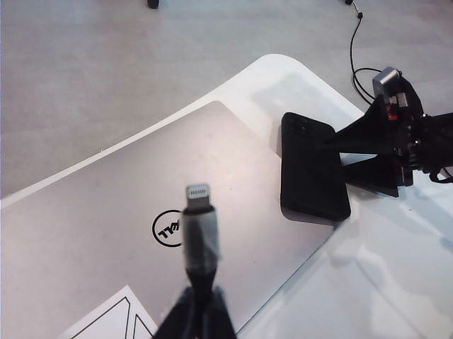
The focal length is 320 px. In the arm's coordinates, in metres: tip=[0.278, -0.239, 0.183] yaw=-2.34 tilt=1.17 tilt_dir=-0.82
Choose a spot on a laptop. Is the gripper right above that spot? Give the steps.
Laptop: at (98, 232)
Going straight down, the gripper lands at: (201, 298)
Offset right in the picture ≈ -0.094 m
Offset up in the picture ≈ 0.112 m
Picture right, in the arm's axes = (cos(yaw), sin(yaw)) = (cos(-2.34), sin(-2.34)) = (-0.696, -0.718)
Picture up, in the arm's axes = (-sin(yaw), cos(yaw)) = (0.718, -0.696)
Move = offset right × picture right + offset up × picture up = -0.094 × (-0.696, -0.718) + 0.112 × (0.718, -0.696) = (0.146, -0.010) m
Goal = tip + move = (0.278, -0.239) + (0.146, -0.010) = (0.424, -0.249) m
Length of the move = √(0.146² + (-0.010)²) = 0.146 m
Lined up (within 0.02 m)? 0.146 ≥ 0.02, so no
